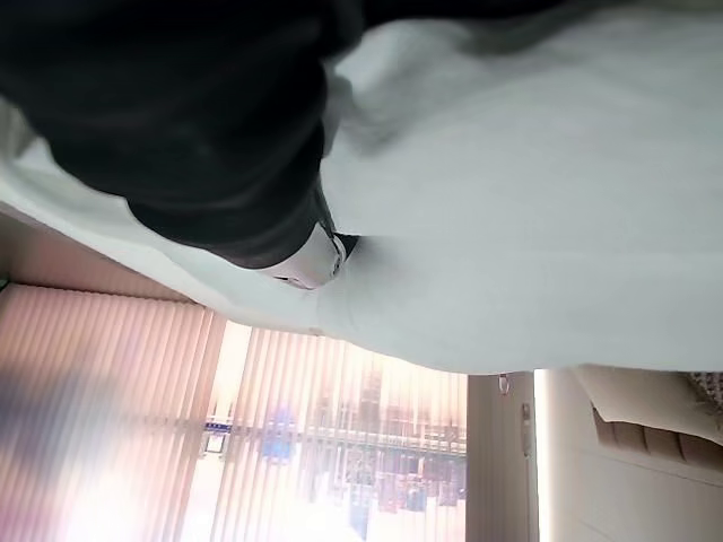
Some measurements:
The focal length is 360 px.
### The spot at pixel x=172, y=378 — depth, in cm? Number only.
208.6

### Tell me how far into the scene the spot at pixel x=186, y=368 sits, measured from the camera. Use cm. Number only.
211.2

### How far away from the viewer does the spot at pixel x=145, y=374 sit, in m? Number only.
2.071

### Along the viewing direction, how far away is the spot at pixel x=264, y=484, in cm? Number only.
203.0

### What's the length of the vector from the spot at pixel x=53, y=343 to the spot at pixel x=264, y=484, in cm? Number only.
145.2

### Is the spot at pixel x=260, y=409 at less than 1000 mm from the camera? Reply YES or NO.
NO

